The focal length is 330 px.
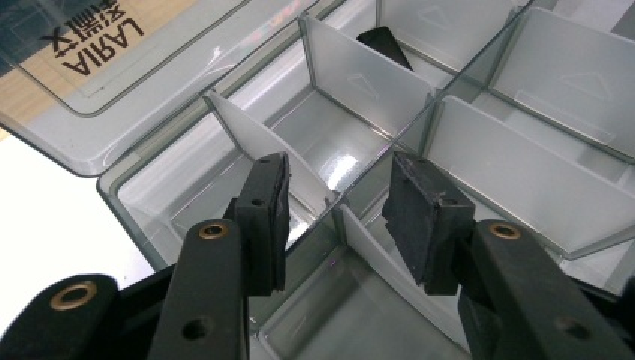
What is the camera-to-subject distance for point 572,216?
9.7 centimetres

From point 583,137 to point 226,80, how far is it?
14.3 cm

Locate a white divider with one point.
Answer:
[255, 146]

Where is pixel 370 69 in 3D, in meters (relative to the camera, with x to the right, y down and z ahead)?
(0.019, -0.040, 0.118)

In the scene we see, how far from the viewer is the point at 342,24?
156mm

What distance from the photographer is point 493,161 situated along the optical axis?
10.6cm

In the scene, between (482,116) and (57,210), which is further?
(57,210)

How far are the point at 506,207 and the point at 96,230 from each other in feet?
0.568

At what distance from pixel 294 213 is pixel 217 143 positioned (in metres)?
0.054

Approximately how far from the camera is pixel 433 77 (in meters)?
0.157

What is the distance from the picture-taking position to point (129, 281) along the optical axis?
0.134 metres

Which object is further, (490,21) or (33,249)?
(33,249)

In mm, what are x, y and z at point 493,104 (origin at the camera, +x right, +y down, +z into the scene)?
(79, -34, 146)

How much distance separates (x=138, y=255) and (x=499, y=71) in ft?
0.568

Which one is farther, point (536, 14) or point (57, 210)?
point (57, 210)

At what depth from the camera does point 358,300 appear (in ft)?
0.385

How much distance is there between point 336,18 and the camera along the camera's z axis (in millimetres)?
149

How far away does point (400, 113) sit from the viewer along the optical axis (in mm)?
125
